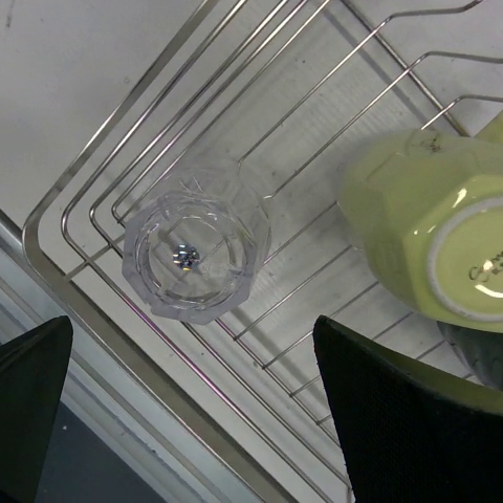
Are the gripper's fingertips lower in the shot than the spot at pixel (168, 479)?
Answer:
no
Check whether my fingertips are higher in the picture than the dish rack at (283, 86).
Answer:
no
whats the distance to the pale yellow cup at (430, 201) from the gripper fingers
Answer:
96 millimeters
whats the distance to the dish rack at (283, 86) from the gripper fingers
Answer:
189 millimeters
